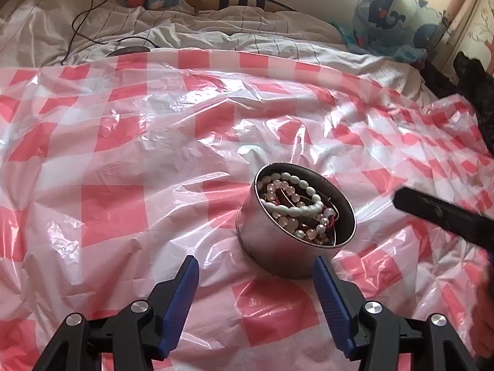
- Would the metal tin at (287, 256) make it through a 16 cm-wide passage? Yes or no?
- Yes.
